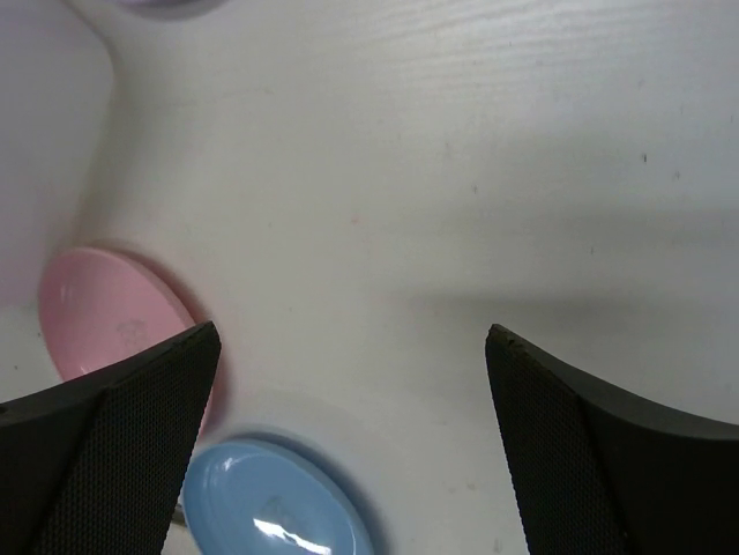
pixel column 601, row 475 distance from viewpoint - 7.6 centimetres
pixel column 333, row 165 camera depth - 27.8 centimetres
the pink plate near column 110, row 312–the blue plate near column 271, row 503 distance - 22.6 centimetres
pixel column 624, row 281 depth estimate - 23.4 centimetres
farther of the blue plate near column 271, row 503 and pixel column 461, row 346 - The blue plate near column 271, row 503
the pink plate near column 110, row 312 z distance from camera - 40.9 centimetres
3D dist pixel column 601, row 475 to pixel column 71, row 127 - 42.9 centimetres
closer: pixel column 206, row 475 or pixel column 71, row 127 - Pixel column 71, row 127
